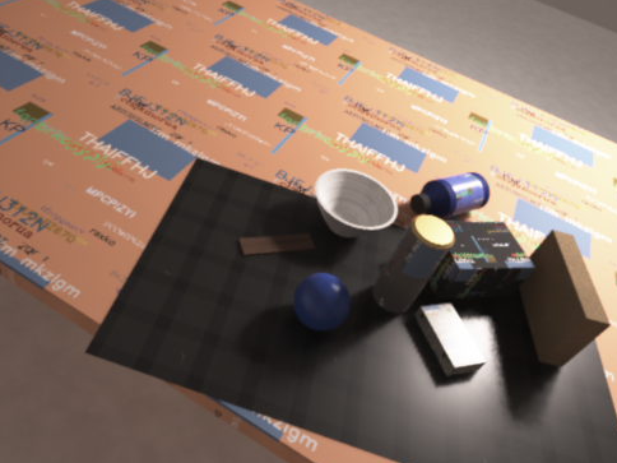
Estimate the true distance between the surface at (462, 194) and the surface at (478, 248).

~12.5 centimetres

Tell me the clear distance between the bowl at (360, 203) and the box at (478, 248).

~4.6 centimetres

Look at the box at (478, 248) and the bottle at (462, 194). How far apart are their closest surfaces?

~4.8 centimetres

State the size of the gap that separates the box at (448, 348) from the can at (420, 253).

~1.1 centimetres

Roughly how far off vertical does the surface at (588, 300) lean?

~89°

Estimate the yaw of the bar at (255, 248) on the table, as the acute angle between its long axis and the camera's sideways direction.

~20°

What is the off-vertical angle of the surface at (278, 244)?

~89°

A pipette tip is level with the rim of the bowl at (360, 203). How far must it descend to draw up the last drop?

~5.1 centimetres

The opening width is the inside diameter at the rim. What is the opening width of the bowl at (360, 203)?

~11.3 centimetres

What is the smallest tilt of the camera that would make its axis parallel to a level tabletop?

~43°

